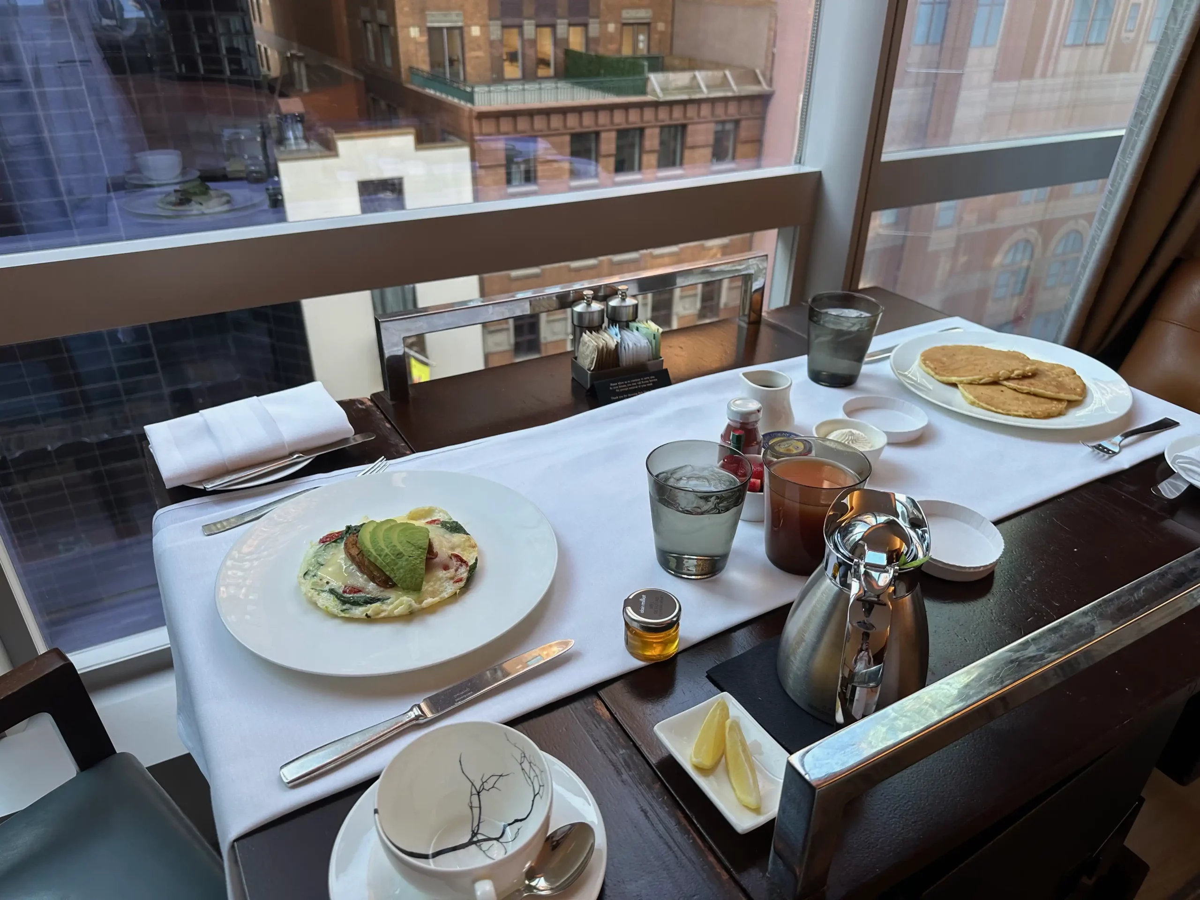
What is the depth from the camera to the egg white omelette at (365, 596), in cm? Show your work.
Opposite edges: (301, 588), (477, 545)
Real span across the line of sight ≈ 16.5 cm
Span in pixels = √((477 - 301)² + (588 - 545)²) = 181 px
Focal length ≈ 820 px
Depth = focal length × real span / span in pixels = 820 × 16.5 / 181 = 74.8 cm
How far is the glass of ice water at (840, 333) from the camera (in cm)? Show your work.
Opposite edges: (842, 291), (842, 387)
Real span across the line of sight ≈ 13.3 cm
Span in pixels = 387 - 291 = 96 px
Depth = focal length × real span / span in pixels = 820 × 13.3 / 96 = 113.6 cm
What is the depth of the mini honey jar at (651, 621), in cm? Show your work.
Opposite edges: (650, 588), (650, 662)
Real span across the line of sight ≈ 6.2 cm
Span in pixels = 662 - 588 = 74 px
Depth = focal length × real span / span in pixels = 820 × 6.2 / 74 = 68.7 cm
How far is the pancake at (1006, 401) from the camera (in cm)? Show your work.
Opposite edges: (957, 386), (1064, 413)
Real span across the line of sight ≈ 14.5 cm
Span in pixels = √((1064 - 957)² + (413 - 386)²) = 110 px
Depth = focal length × real span / span in pixels = 820 × 14.5 / 110 = 108.1 cm
